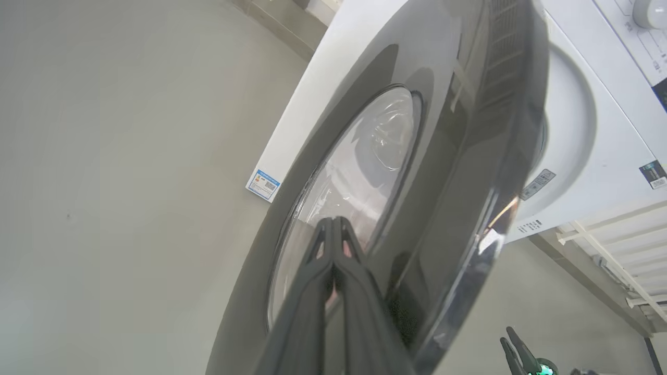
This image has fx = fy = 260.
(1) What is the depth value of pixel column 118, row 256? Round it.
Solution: 23 inches
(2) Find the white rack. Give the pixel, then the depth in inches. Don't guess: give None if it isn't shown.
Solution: column 615, row 245, 59 inches
